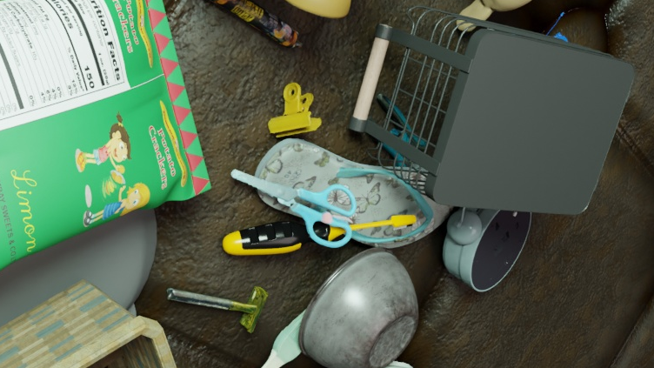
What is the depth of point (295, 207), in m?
0.745
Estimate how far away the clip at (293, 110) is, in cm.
75.3
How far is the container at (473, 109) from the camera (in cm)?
79.0
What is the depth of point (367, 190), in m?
0.794
